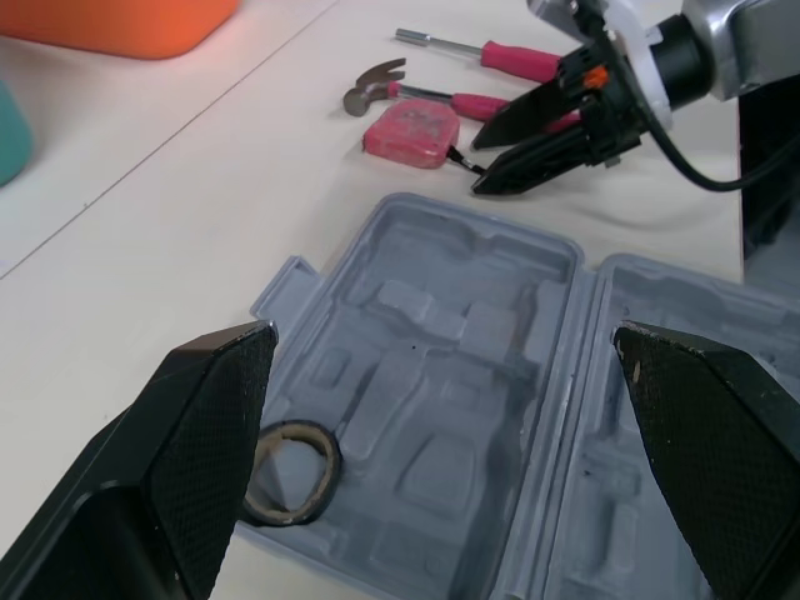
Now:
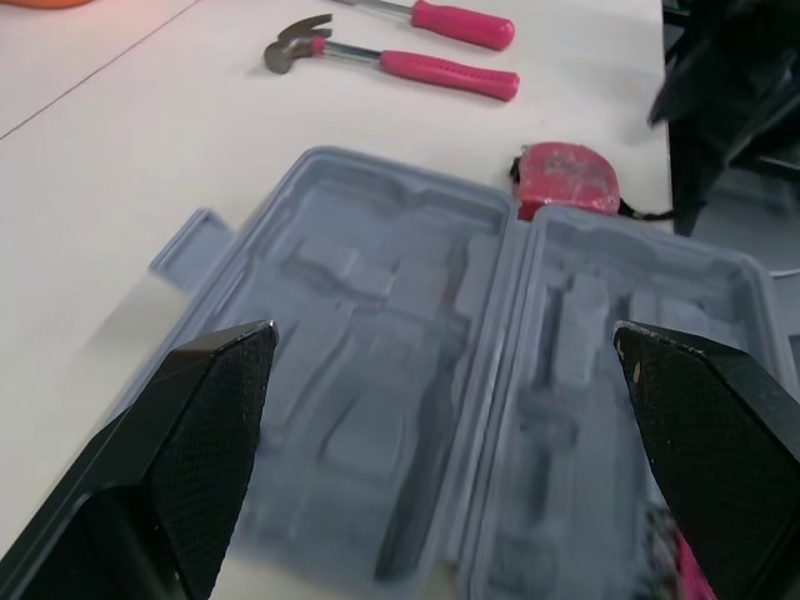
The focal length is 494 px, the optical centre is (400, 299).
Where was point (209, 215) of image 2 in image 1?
[300, 262]
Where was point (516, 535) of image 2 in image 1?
[581, 580]
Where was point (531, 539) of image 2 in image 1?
[595, 584]
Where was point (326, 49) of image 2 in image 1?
[400, 92]
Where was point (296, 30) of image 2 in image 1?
[373, 75]
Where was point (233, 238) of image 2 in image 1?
[320, 282]
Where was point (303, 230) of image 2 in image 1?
[380, 273]
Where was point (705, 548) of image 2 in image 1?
on the gripper
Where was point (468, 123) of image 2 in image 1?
hidden
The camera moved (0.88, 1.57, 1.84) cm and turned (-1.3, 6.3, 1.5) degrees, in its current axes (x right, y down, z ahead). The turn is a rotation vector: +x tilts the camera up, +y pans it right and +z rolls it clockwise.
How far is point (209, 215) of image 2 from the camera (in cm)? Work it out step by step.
Same point in image 1: (300, 262)
Lens distortion: small
Without the rotation = (300, 262) rotated by (1.3, -6.3, -1.5) degrees = (241, 253)
Disparity in y = 253 - 215 = 38 px
Pixels from centre = 253 - 299 = -46 px
Depth = (focal length * move down - pixels from centre * move ahead) / disparity = (494 * 1.57 - (-46) * 1.84) / 38 = (775.58 - (-84.64)) / 38 = 860.22 / 38 = 22.6 cm
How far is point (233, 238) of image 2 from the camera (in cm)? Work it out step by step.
Same point in image 1: (320, 282)
Lens distortion: small
Without the rotation = (320, 282) rotated by (1.3, -6.3, -1.5) degrees = (262, 273)
Disparity in y = 273 - 238 = 35 px
Pixels from centre = 273 - 299 = -26 px
Depth = (focal length * move down - pixels from centre * move ahead) / disparity = (494 * 1.57 - (-26) * 1.84) / 35 = (775.58 - (-47.84)) / 35 = 823.42 / 35 = 23.5 cm
